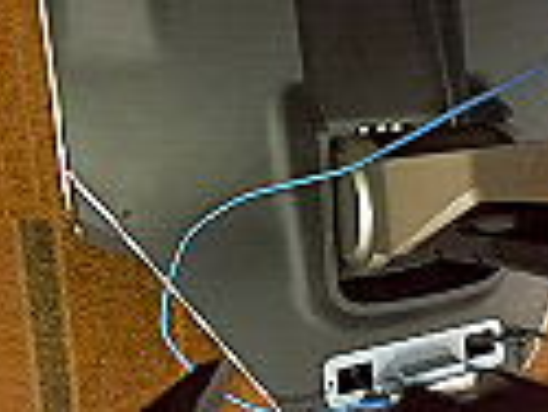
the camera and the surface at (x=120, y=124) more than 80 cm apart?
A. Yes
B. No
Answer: B
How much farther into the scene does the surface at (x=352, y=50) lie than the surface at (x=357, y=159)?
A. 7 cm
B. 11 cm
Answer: B
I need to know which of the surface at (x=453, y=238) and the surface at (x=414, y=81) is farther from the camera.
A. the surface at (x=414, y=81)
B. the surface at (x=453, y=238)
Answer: A
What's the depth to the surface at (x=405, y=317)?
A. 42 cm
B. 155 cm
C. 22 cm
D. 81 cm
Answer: A
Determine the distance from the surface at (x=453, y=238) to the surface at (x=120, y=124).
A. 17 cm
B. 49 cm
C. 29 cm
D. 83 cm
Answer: C
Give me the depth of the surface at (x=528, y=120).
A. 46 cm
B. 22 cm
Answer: A
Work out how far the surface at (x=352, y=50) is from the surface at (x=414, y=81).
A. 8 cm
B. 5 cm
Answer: A
